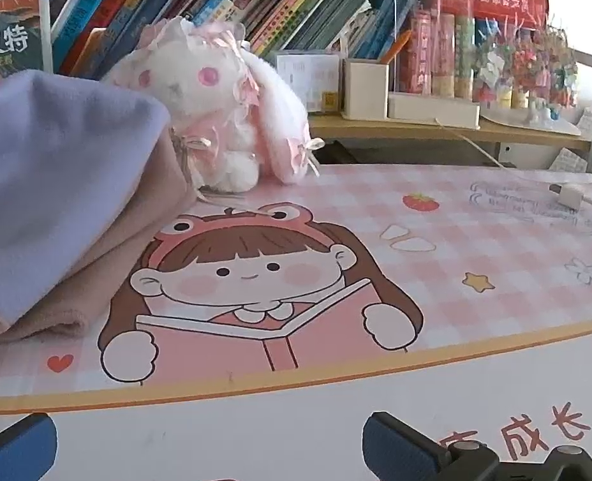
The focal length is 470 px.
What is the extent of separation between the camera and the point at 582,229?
44.2 cm

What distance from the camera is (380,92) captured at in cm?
56.0

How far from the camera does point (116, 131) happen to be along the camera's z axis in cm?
34.4

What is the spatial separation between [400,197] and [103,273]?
0.973ft

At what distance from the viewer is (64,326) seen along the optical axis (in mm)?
267

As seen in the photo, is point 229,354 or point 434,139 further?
point 434,139

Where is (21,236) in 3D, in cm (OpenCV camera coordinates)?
(-17.5, -0.6, 27.0)

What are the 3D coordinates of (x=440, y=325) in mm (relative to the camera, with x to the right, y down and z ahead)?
(95, 52, 296)

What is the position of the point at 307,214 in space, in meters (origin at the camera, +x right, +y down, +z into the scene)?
(0.011, -0.023, 0.425)

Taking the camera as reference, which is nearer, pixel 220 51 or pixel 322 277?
pixel 322 277

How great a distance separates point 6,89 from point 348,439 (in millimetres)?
329

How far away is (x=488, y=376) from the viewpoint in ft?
0.839

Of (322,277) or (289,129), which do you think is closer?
(322,277)

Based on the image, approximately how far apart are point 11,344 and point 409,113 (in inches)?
19.83

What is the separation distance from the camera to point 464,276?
0.348m

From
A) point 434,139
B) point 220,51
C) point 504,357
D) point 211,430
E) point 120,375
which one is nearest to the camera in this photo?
point 211,430

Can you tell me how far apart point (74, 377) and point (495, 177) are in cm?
50.4

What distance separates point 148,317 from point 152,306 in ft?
0.041

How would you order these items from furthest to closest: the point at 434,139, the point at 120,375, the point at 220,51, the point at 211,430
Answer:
the point at 434,139 > the point at 220,51 > the point at 120,375 > the point at 211,430

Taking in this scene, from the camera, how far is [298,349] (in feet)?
0.886

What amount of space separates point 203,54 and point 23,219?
22.1 centimetres

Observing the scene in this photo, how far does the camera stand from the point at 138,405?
225 millimetres

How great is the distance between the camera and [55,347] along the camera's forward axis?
258 millimetres
